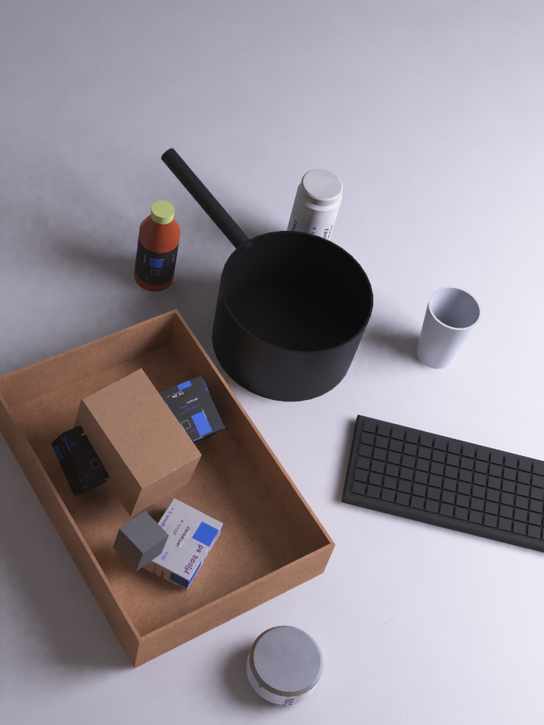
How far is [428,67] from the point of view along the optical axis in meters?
2.17

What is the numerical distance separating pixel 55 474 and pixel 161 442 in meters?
0.18

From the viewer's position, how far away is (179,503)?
1595 millimetres

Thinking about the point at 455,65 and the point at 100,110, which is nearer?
the point at 100,110

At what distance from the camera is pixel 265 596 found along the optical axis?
1554mm

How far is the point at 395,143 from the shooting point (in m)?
2.05

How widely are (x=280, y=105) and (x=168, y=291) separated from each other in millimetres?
418

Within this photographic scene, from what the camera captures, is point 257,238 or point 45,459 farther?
point 257,238

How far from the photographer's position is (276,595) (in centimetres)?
157.4

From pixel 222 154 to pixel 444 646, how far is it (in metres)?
0.81

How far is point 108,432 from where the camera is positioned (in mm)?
1508

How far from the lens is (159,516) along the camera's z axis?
63.46 inches

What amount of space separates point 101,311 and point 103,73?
45.7cm

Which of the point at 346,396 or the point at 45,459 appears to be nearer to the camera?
the point at 45,459

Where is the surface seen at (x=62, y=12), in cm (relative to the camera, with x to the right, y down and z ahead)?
(-33.3, -55.7, 210.3)

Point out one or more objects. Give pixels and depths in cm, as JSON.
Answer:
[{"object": "pot", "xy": [282, 305], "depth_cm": 182.9}, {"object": "cup", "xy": [452, 314], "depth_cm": 179.7}]

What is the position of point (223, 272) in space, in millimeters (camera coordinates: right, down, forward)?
(-62, -116, 1702)

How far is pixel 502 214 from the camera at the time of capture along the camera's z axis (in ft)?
6.57
